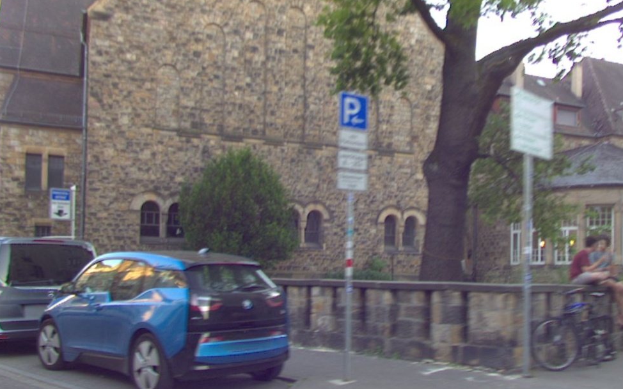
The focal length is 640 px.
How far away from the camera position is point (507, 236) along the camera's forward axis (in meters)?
30.7

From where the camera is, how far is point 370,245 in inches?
1112

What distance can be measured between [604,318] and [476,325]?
2.19 metres

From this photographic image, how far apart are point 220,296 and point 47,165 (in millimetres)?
22169

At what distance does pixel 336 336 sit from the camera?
391 inches

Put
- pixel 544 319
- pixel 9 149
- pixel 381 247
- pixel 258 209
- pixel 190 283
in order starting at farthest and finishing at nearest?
pixel 381 247
pixel 9 149
pixel 258 209
pixel 544 319
pixel 190 283

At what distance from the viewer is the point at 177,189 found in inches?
1010

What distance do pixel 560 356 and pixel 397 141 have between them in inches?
833

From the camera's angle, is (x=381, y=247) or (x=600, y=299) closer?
(x=600, y=299)

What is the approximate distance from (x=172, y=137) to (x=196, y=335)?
20.0 metres

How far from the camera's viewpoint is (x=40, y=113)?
27.8m

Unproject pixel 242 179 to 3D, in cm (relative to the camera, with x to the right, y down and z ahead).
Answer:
(-255, -51, 2417)

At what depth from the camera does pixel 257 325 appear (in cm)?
704

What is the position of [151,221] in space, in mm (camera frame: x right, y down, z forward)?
(-7152, 1225, 29046)

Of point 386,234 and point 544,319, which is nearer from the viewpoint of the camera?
point 544,319

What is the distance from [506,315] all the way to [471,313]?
0.67m

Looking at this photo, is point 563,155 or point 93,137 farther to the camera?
point 93,137

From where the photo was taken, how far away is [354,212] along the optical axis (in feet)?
92.4

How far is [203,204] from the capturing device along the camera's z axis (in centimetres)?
2363

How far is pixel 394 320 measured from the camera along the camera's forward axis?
9208mm

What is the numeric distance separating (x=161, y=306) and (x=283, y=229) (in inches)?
721

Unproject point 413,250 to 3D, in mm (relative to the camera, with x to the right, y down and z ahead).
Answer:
(4748, 2501, 29237)

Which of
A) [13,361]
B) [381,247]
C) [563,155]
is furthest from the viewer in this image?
[381,247]
